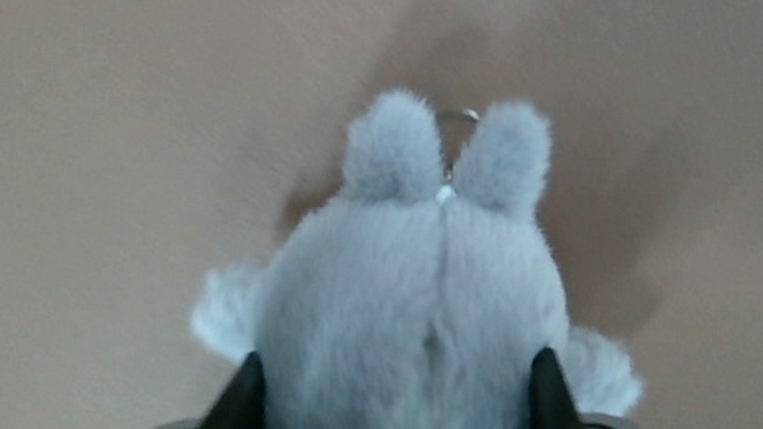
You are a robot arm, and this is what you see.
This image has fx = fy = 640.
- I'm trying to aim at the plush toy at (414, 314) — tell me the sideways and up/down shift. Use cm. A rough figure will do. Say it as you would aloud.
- zero centimetres to the right, then three centimetres up
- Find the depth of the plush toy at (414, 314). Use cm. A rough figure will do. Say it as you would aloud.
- thirteen centimetres
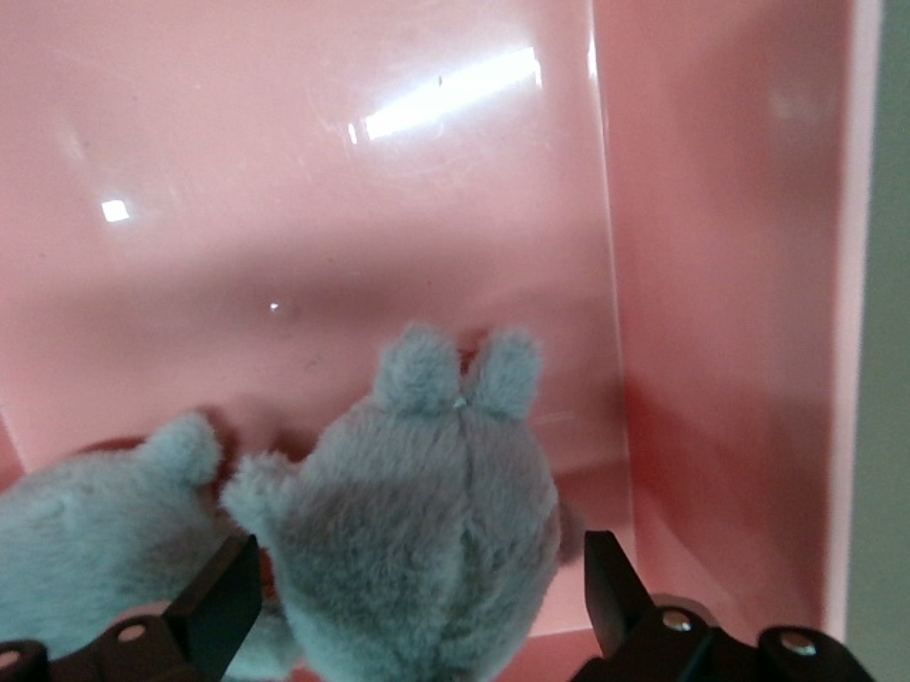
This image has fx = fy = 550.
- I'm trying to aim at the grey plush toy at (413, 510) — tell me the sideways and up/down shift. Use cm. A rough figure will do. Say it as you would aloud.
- zero centimetres to the left, then two centimetres up
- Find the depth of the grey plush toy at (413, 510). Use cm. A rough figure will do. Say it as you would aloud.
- fourteen centimetres
